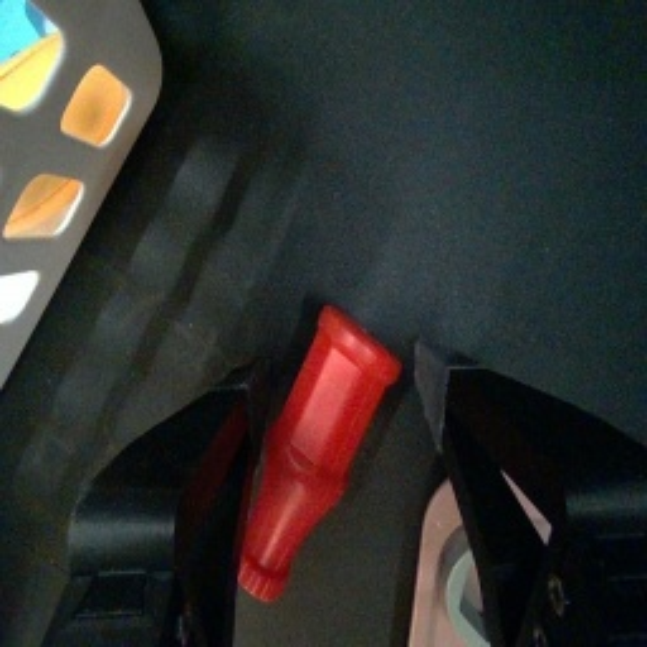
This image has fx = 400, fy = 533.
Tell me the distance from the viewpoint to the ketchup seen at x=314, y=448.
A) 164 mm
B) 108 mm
B

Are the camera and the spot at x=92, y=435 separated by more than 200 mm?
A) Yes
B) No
B

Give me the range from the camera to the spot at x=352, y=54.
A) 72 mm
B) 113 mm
B

